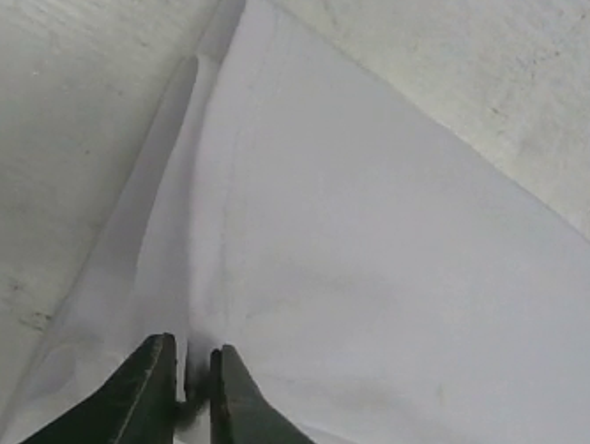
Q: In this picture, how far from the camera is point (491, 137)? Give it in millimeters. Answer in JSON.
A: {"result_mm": 258}
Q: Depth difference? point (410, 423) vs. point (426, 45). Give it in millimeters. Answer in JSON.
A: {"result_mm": 45}
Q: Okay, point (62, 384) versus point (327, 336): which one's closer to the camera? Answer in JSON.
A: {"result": "point (62, 384)"}
